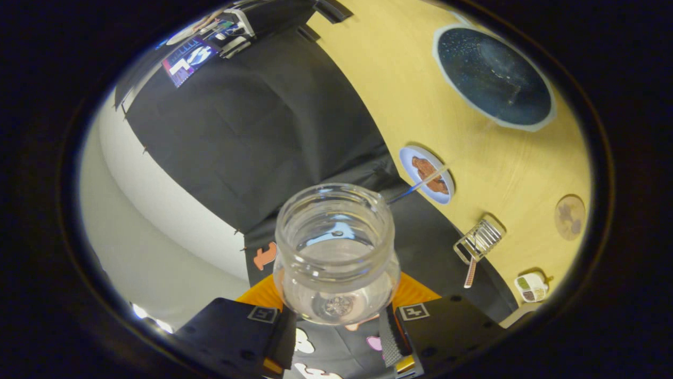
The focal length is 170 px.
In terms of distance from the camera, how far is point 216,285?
235.9 centimetres

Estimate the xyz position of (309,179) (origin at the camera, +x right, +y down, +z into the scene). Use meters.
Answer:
(-0.208, -0.088, 1.330)

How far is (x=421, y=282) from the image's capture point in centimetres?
54.6

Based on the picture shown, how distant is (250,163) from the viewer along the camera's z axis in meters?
1.27

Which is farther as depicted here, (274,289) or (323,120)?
(323,120)

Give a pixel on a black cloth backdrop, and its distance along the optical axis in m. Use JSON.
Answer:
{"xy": [245, 136], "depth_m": 1.149}

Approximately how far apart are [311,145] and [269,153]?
0.34m

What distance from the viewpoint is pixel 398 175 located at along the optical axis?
0.93 m

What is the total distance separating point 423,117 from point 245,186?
1462mm

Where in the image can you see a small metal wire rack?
(479, 240)

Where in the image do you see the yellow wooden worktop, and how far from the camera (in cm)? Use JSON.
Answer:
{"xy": [400, 88], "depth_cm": 29.9}

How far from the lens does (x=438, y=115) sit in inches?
10.40

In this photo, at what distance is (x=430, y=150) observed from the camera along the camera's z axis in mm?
388

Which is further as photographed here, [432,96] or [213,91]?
[213,91]

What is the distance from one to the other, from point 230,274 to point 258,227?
8.331ft

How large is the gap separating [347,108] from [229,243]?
2480 mm

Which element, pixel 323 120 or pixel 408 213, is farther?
pixel 323 120

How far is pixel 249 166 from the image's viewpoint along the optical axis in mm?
1284

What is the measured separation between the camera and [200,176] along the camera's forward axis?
4.401 feet

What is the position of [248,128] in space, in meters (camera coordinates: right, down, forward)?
(-0.660, -0.523, 1.118)
